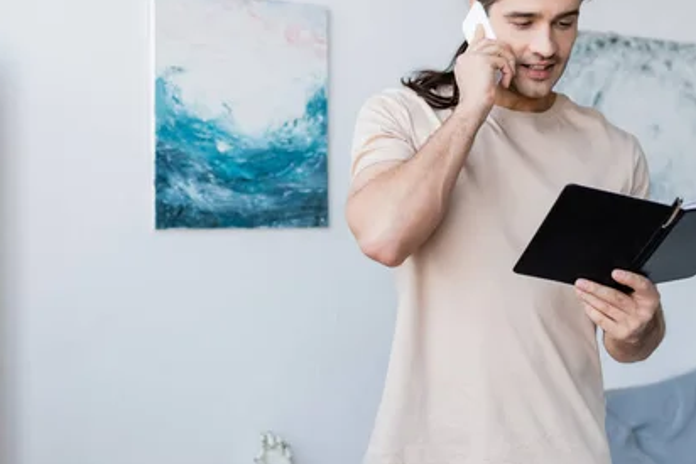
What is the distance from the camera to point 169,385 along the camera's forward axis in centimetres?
260

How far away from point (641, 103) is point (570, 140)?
2061mm

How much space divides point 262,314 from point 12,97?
0.85 m

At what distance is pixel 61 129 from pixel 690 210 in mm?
1587

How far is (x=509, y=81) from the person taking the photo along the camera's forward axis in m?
1.52

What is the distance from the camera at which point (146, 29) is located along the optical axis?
2.55 metres

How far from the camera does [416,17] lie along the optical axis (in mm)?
2968

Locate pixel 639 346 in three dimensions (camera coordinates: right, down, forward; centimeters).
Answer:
(44, 17, 156)

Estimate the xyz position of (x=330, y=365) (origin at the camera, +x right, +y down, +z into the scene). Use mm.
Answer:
(-49, 369, 2831)

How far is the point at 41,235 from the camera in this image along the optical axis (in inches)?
95.1

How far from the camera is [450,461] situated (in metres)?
1.39

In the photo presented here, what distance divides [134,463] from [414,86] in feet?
4.68

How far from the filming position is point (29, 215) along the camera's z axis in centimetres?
240

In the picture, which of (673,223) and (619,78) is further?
(619,78)

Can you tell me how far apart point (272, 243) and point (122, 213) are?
43cm

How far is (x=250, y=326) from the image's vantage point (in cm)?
271

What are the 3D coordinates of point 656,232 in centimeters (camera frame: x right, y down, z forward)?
(42, 0, 141)

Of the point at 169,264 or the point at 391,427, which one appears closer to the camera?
the point at 391,427

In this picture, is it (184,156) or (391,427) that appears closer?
(391,427)

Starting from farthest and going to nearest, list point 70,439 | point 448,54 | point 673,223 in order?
point 448,54, point 70,439, point 673,223

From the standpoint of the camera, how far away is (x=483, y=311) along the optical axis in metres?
1.41

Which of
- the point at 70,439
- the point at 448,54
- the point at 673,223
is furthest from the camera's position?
the point at 448,54

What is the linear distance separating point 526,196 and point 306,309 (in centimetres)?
139
